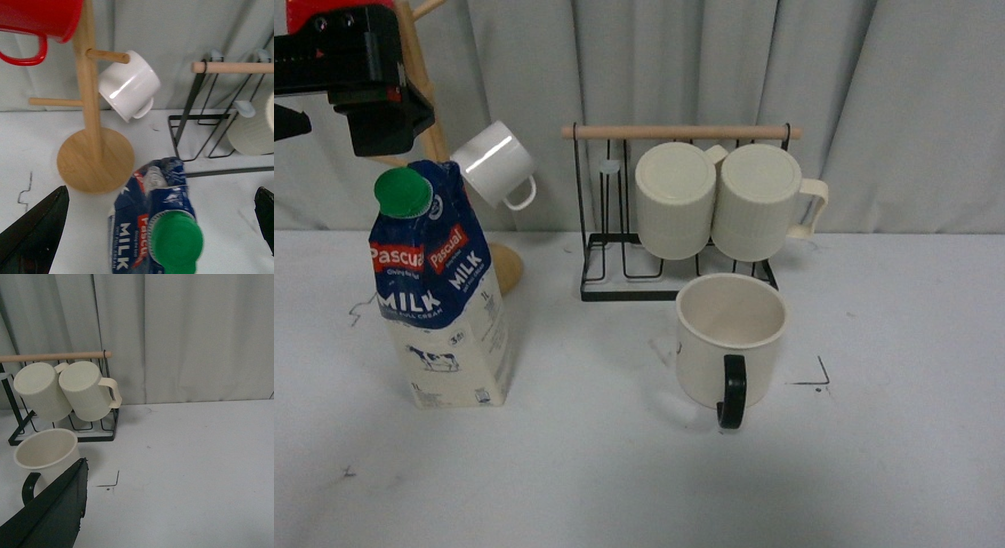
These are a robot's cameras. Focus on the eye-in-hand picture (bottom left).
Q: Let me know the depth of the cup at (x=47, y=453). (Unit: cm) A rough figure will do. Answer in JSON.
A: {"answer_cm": 43}
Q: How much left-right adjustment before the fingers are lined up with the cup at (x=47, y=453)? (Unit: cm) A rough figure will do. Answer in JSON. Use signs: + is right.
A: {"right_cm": -20}
